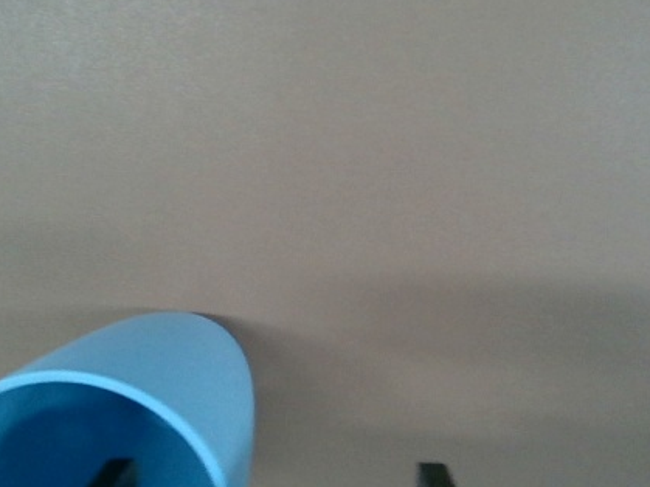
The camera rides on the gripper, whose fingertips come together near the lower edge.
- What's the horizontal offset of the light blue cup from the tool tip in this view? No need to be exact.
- left by 3 cm
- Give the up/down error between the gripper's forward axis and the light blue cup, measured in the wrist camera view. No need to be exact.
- up by 3 cm
